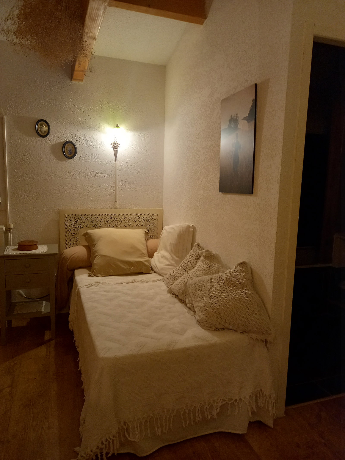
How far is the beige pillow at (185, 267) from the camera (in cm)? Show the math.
Endpoints: (202, 247), (166, 286)
Physical size ≈ 38.6 cm
Size in the image = √((202 − 166)² + (286 − 247)²) = 53 px
Focal length ≈ 330 px
Distance from the camera = focal length × physical size ÷ size in the image = 330 × 38.6 ÷ 53 = 240.3 cm
